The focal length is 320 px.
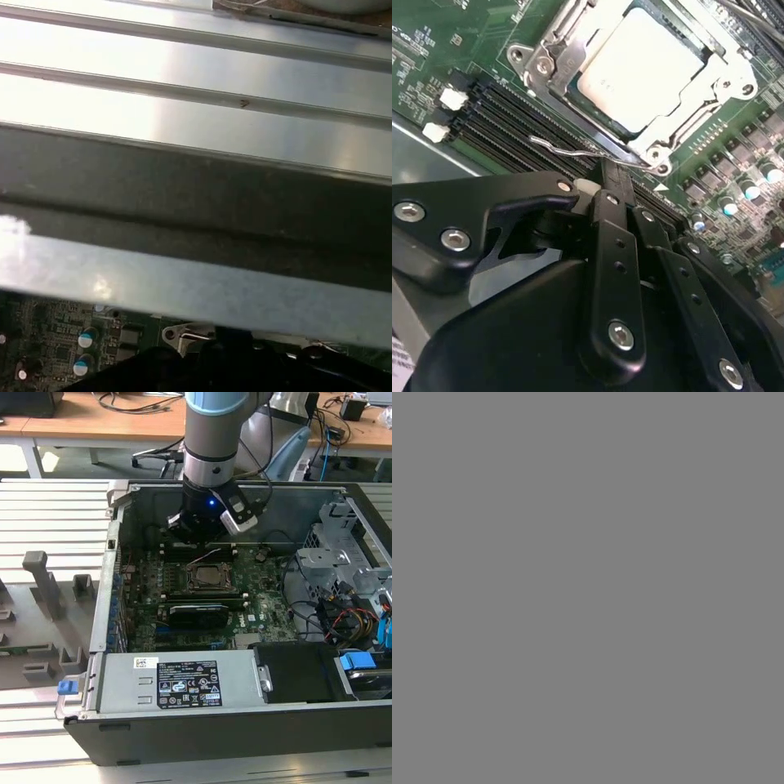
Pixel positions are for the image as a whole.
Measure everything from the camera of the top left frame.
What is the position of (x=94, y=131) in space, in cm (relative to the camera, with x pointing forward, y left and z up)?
(22.1, 6.8, 4.4)

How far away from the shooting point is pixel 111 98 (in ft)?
0.73

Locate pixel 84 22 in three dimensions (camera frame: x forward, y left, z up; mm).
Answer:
(226, 77, 119)

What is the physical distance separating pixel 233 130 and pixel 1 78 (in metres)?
0.16

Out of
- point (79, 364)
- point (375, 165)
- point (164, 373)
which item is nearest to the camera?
point (164, 373)

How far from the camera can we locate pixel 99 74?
0.22 meters

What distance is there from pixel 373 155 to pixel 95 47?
202 mm

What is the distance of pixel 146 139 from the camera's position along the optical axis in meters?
0.22

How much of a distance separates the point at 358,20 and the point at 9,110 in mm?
240

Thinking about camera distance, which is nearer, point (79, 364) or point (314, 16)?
point (79, 364)

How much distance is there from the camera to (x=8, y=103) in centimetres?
22.0

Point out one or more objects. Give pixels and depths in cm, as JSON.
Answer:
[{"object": "slatted table", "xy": [196, 81], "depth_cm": 22.1}]

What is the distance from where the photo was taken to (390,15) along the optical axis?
0.21 m

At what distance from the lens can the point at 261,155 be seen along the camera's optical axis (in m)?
0.22

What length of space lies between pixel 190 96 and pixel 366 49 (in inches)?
4.96

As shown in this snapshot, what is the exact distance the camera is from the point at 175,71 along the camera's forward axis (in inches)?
8.74

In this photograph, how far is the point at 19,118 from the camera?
0.22 meters

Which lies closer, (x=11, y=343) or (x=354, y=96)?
(x=11, y=343)
